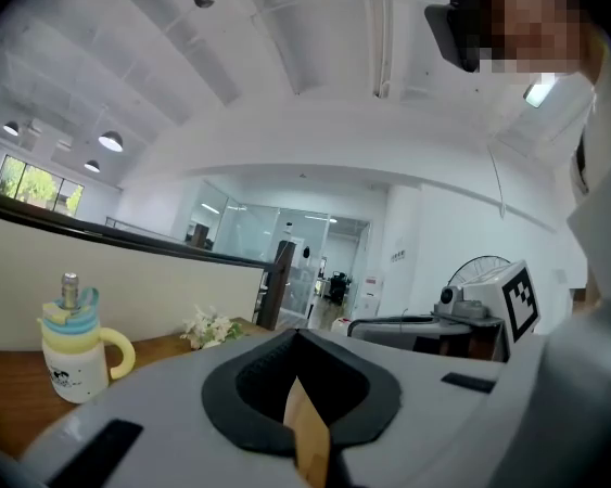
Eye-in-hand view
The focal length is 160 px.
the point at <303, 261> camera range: 3.49 metres
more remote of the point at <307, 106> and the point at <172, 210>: The point at <172, 210>
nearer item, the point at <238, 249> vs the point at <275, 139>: The point at <275, 139>
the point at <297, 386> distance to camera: 0.35 metres
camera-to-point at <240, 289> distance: 0.79 metres
